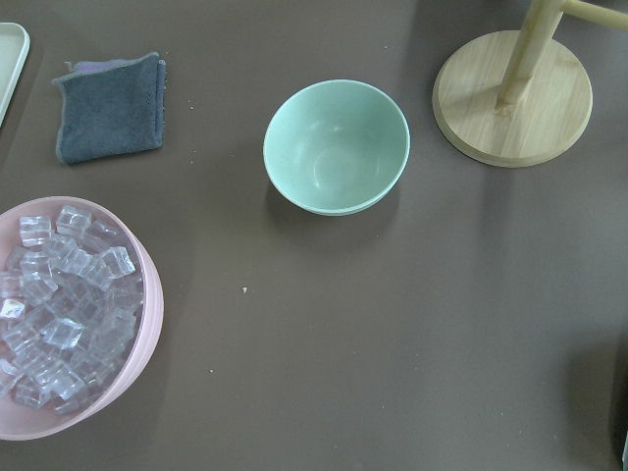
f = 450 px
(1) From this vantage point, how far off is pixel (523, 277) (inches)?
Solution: Roughly 16.2 inches.
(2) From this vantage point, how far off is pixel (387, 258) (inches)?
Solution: Roughly 17.2 inches.
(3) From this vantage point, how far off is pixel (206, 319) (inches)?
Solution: Roughly 17.6 inches.
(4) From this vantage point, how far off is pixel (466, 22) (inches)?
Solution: Roughly 19.6 inches.
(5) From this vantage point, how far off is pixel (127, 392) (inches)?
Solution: Roughly 17.3 inches.
